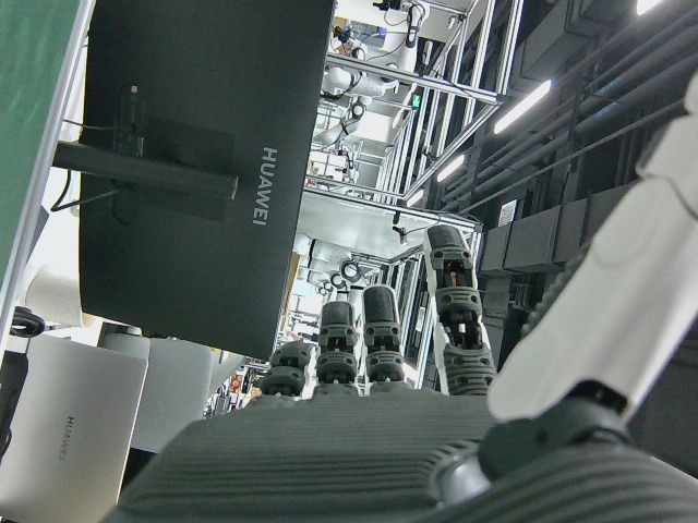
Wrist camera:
Where in the image do you see a black monitor, and how far from the camera (in centimetres)?
197,163, 69 cm

i need the depth for point 382,330
Report lengths in centimetres. Leave out the unit.
27

Work out whether point 172,208 or point 410,428 is the more distant one.
point 172,208

